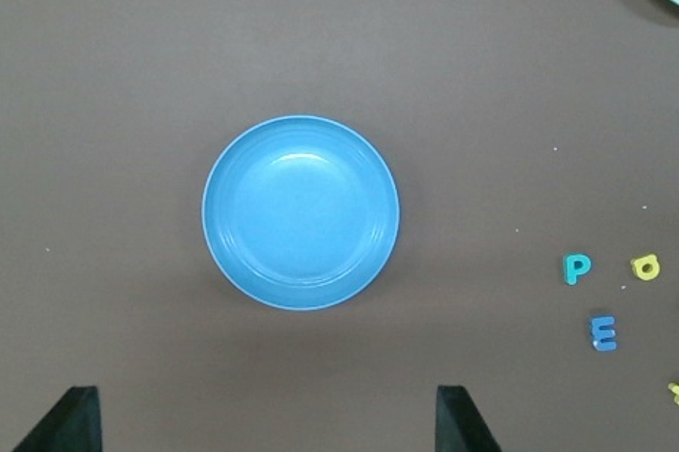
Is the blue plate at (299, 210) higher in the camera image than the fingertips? Yes
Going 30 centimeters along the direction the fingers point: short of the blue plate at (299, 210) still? Yes
